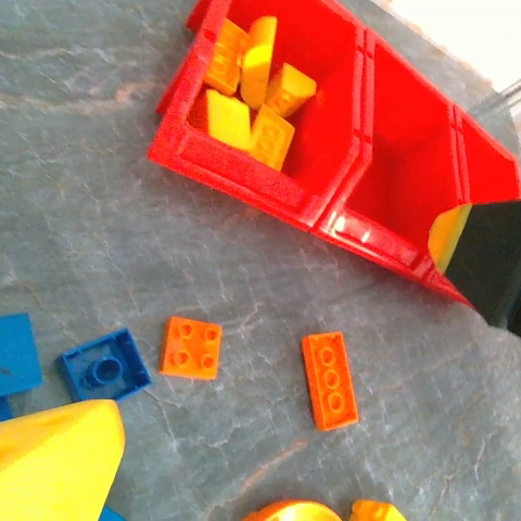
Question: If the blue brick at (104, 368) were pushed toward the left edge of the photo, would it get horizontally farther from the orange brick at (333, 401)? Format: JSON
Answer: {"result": "yes"}

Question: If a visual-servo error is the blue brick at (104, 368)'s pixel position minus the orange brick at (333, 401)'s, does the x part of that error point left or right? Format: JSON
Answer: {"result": "left"}

